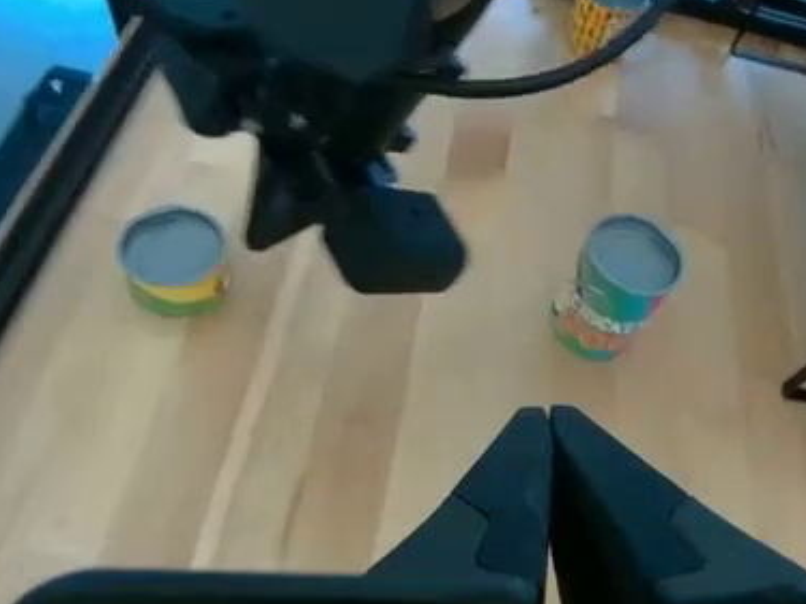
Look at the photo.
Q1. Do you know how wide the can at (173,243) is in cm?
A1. 6.2

